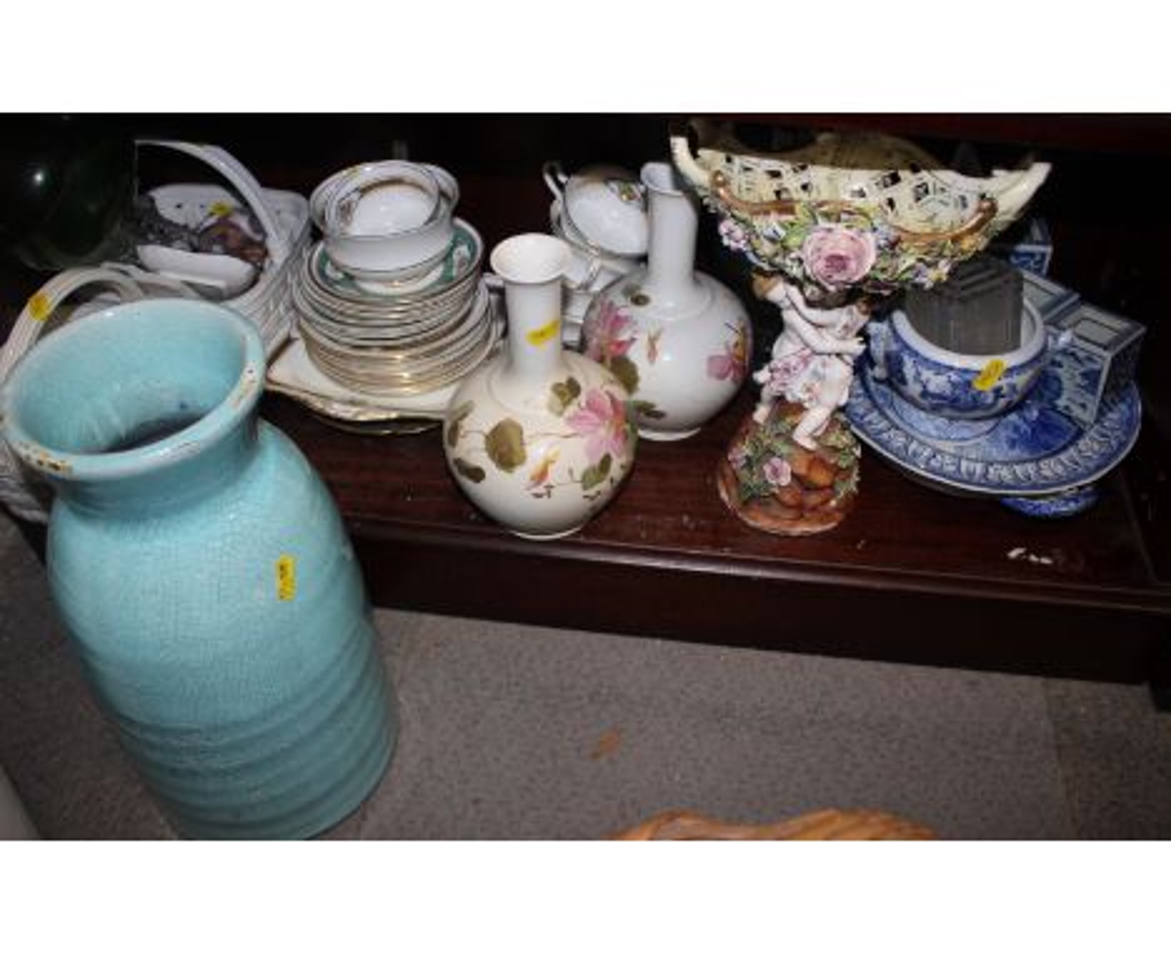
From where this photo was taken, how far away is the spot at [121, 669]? 1.144 meters
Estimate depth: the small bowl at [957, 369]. 1.300 meters
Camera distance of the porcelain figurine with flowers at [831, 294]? 1.217 meters
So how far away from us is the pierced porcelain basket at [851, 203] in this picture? 1.162 meters
